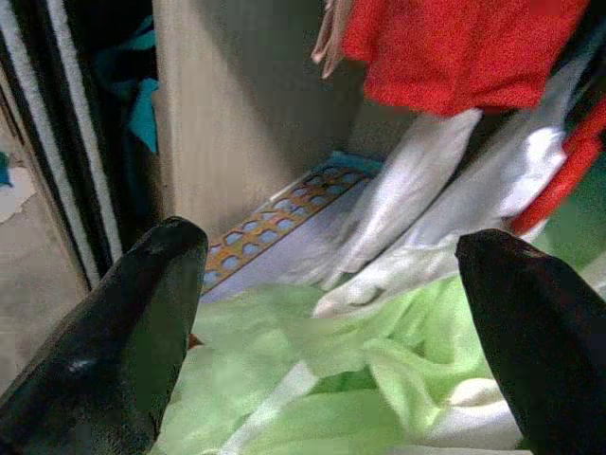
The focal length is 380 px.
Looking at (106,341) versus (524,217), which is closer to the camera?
(106,341)

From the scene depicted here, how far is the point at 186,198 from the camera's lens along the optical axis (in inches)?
23.14

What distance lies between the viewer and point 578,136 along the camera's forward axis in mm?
127

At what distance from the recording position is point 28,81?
1.082 ft

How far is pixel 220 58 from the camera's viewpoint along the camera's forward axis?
0.47 metres

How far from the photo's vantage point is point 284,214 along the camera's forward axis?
655mm

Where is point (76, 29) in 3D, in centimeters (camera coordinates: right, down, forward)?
(-18.8, -16.0, 31.6)

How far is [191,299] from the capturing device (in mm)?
88

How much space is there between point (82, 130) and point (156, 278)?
368 mm

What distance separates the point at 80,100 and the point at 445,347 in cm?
36.4

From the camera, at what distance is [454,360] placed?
0.575 ft

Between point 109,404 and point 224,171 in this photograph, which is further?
point 224,171

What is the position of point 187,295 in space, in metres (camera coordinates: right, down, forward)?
(-0.025, 0.016, 0.084)

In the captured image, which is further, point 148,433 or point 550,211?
point 550,211

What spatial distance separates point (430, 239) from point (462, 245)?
86 mm

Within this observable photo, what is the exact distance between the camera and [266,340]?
0.32 metres

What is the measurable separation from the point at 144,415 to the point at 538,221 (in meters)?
0.14

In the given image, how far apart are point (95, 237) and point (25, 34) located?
0.805 ft

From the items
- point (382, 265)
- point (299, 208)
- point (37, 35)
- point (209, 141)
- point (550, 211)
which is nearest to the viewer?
point (550, 211)

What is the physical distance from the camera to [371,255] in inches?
9.06

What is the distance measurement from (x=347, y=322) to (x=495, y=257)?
0.490 ft

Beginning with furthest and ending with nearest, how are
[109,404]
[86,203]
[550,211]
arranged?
[86,203], [550,211], [109,404]

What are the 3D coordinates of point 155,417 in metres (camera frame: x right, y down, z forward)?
(-0.027, 0.035, 0.070)
